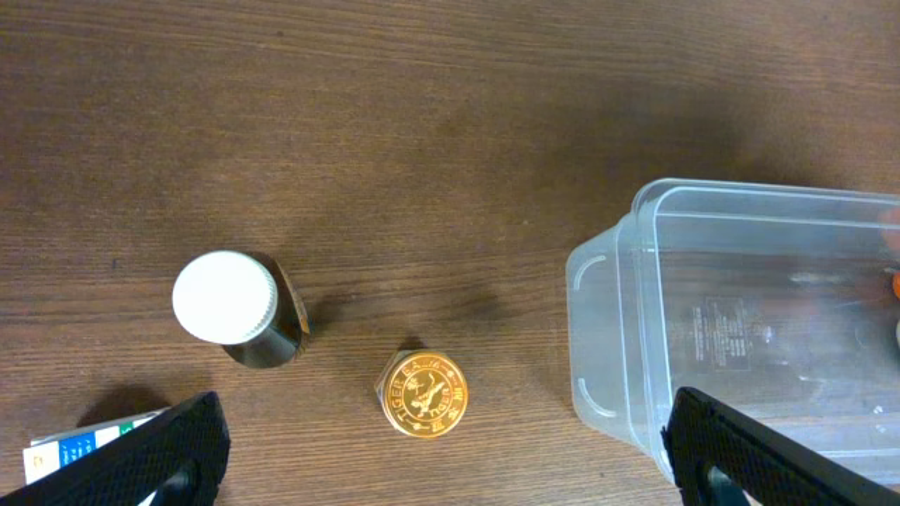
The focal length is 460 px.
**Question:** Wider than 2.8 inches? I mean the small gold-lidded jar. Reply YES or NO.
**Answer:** NO

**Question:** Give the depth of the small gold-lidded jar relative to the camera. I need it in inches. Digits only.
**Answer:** 8.3

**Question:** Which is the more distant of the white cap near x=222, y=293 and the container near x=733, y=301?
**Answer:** container

